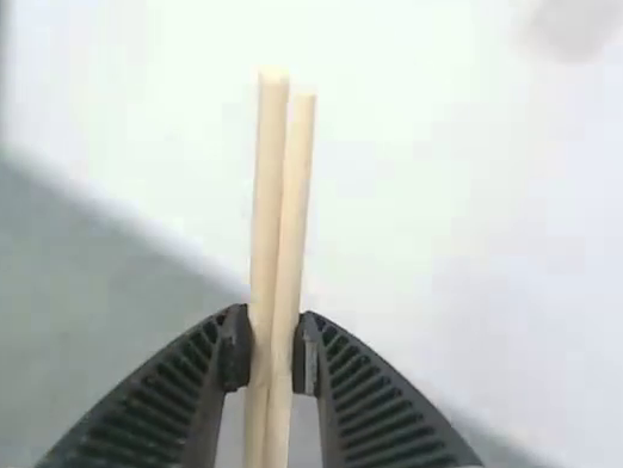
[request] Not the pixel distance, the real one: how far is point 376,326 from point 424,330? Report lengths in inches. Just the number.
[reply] 2.0
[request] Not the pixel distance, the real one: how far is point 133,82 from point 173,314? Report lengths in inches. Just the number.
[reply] 9.6
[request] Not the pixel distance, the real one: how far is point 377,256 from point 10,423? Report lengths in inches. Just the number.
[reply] 13.5
